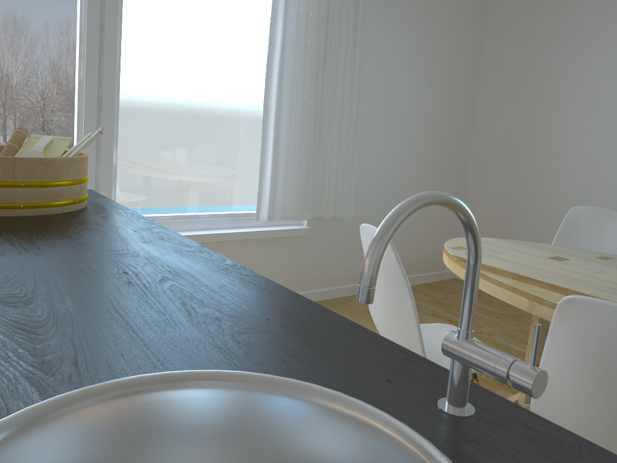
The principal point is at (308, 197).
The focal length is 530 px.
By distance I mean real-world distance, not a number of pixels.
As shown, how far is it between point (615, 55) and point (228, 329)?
12.7ft

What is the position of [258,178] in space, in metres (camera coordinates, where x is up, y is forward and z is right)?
(0.13, 3.45, -0.32)

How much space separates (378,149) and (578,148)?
4.70ft

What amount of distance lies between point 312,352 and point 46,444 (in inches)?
11.2

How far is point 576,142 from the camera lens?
386cm

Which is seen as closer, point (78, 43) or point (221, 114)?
point (78, 43)

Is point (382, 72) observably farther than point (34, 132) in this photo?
Yes

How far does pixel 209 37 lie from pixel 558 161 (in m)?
2.67

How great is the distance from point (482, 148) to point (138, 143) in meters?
2.85

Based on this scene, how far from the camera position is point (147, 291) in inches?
31.0

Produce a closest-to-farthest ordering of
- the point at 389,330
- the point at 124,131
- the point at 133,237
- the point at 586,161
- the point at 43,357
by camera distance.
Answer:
1. the point at 43,357
2. the point at 133,237
3. the point at 389,330
4. the point at 124,131
5. the point at 586,161

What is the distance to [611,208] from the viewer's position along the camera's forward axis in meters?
3.67

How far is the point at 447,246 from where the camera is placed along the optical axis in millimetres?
2430

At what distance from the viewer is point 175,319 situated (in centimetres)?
69

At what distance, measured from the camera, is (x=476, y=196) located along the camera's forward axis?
4.53 metres

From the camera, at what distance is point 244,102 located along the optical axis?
330 centimetres

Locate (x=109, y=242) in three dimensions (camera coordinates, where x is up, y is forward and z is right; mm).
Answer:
(-89, 1061, -395)

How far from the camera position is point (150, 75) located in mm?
2928

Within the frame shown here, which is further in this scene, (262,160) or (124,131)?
(262,160)

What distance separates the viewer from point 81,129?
274 centimetres

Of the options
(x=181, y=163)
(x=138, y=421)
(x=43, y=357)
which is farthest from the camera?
(x=181, y=163)

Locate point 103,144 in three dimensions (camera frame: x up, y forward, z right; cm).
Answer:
(28, 280, -108)

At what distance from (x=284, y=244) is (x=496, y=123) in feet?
6.90
